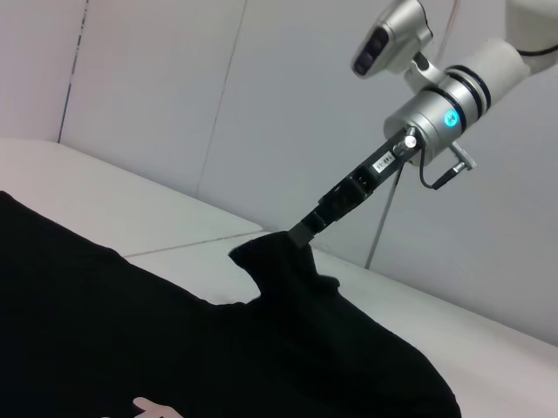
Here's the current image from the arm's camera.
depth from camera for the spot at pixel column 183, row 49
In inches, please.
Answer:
39.4 in
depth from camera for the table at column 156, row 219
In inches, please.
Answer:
32.6 in
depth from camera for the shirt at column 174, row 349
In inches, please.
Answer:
17.5 in
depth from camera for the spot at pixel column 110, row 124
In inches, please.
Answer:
43.1 in
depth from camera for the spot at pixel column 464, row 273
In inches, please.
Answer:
32.5 in
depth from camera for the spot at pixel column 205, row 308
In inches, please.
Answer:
20.9 in
